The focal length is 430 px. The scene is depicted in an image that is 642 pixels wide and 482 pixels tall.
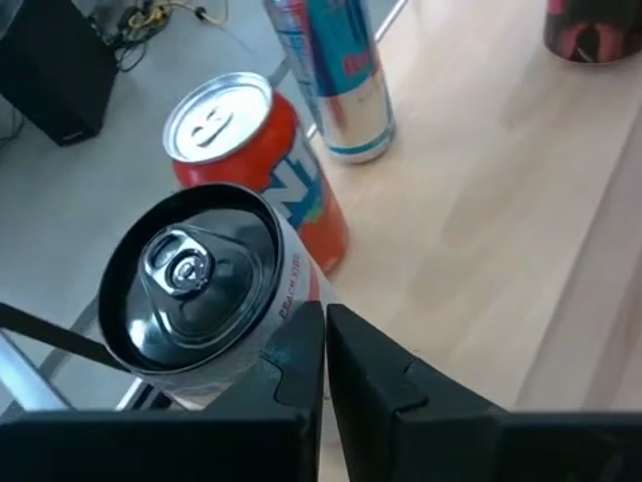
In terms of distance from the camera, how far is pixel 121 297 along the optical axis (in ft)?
0.383

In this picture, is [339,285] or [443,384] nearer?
[443,384]

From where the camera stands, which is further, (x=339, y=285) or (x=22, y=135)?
(x=22, y=135)

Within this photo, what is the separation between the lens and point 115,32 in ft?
8.162

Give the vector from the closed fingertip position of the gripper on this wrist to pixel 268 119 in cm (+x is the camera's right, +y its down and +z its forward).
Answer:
(-2.4, -7.2, 7.4)

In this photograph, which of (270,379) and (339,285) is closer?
(270,379)

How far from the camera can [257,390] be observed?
0.062m

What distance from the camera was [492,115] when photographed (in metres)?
0.301

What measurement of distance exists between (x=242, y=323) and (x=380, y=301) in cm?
16.5

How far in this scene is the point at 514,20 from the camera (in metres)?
0.340

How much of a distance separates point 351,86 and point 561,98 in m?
0.142

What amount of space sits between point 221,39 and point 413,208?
2.185 meters

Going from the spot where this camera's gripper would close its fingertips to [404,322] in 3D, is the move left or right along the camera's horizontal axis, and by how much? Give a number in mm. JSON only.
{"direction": "right", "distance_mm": 45}

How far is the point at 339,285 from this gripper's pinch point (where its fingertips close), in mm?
160

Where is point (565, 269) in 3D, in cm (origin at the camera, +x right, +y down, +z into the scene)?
(12.7, 1.5, 23.7)

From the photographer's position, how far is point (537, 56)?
0.316 meters

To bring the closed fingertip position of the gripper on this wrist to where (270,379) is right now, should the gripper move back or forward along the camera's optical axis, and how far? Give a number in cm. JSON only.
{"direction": "back", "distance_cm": 4.5}

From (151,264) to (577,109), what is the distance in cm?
28.2

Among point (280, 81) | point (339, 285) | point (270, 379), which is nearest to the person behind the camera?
point (270, 379)

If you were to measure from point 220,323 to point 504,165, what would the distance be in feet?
0.767

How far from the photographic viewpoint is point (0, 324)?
18.4 cm

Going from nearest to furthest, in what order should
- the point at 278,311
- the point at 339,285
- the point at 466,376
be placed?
1. the point at 278,311
2. the point at 466,376
3. the point at 339,285

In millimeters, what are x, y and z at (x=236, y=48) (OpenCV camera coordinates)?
(-413, -928, 2067)

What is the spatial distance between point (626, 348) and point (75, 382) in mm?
1562

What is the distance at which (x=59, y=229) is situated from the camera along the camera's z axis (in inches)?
70.70

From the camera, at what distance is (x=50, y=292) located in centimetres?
162.6

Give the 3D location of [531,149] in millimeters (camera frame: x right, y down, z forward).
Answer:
(130, -57, 279)
